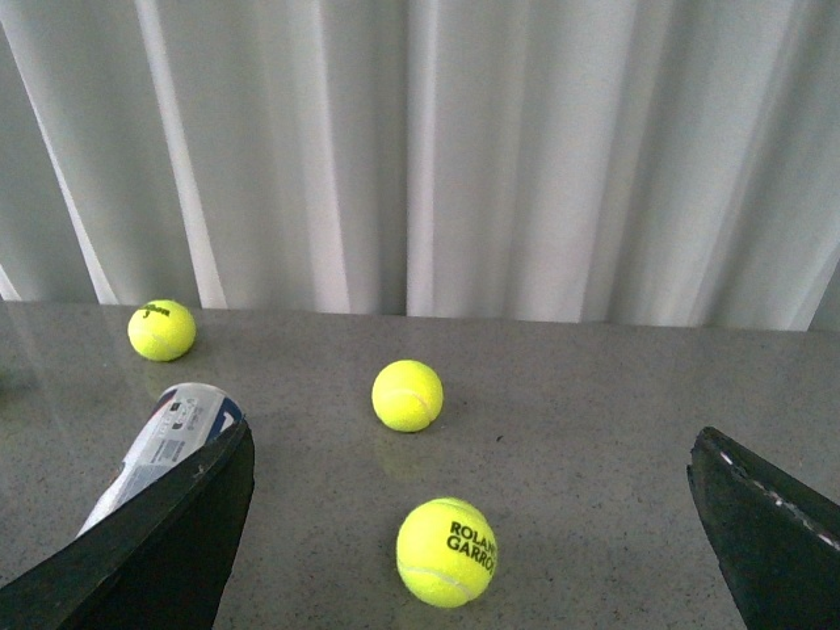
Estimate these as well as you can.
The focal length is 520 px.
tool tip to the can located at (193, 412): 37.5 cm
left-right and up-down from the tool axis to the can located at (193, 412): 19.2 cm left, 20.4 cm down
